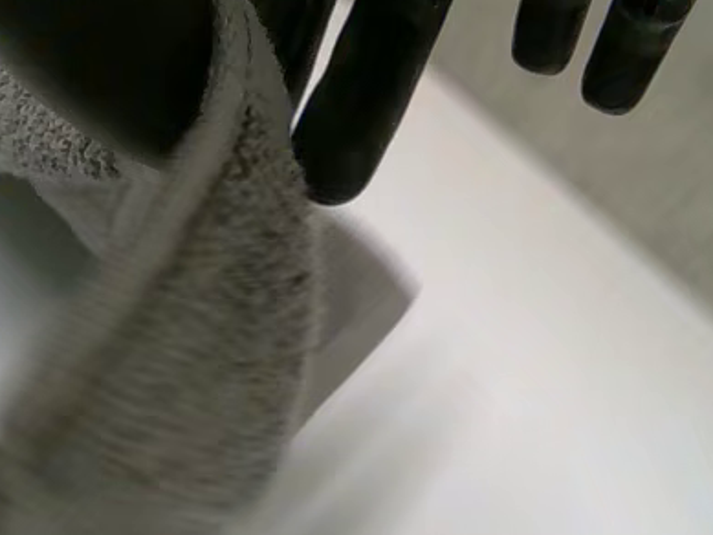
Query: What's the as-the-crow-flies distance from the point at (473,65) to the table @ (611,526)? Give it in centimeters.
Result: Roughly 47.6 centimeters.
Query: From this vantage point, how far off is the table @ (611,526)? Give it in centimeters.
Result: The depth is 40.5 centimeters.
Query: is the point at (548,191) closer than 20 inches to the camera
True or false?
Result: False
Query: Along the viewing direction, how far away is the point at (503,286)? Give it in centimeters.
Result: The point at (503,286) sits about 53.0 centimeters away.
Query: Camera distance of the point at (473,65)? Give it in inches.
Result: It's about 28.7 inches away.
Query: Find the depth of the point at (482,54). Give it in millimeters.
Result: 720 millimeters.
